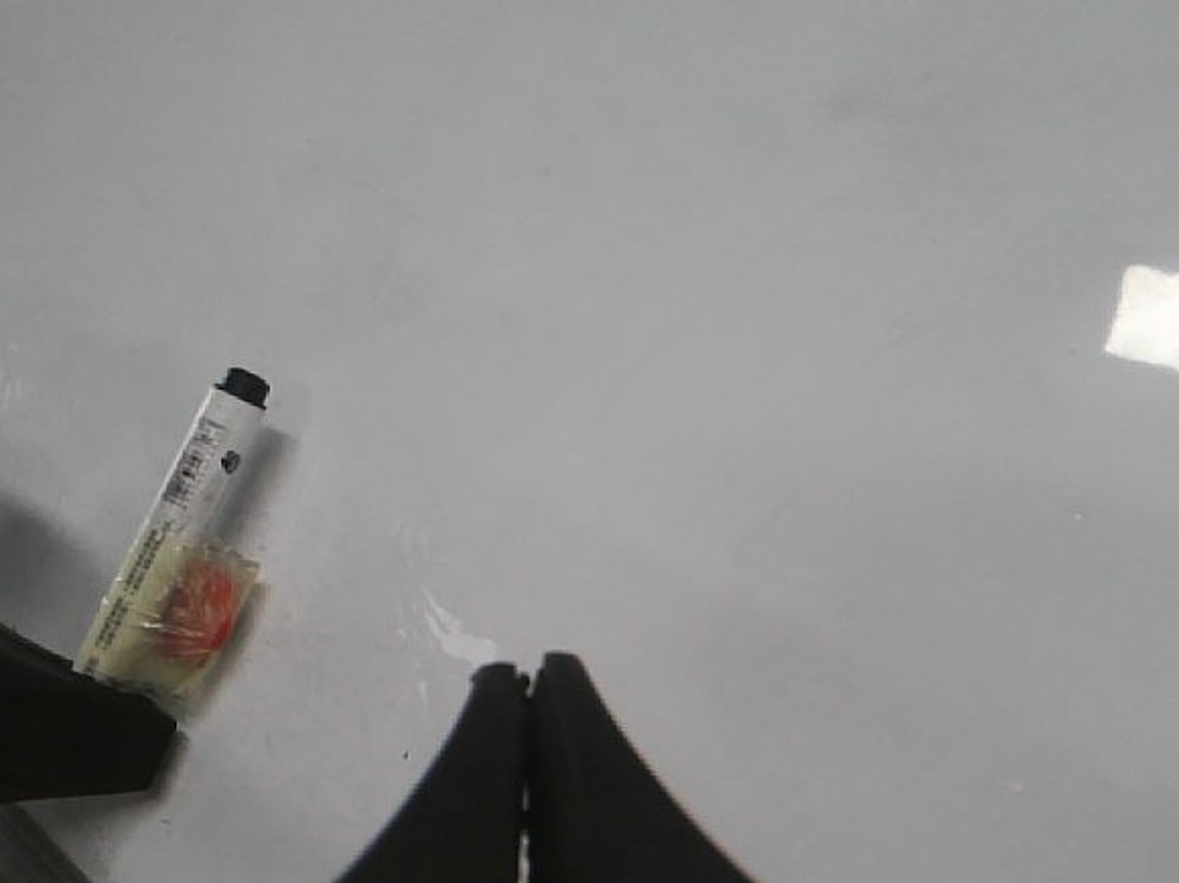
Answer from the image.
> teleop here, will the pen fit between the pads at 40 millimeters open?
yes
> So how far away from us is the pen in this picture? Roughly is fine. Answer in a sentence.
I'd say 296 millimeters.
> How long is it, the pen? Roughly is fine. Tell me briefly.
About 96 millimeters.
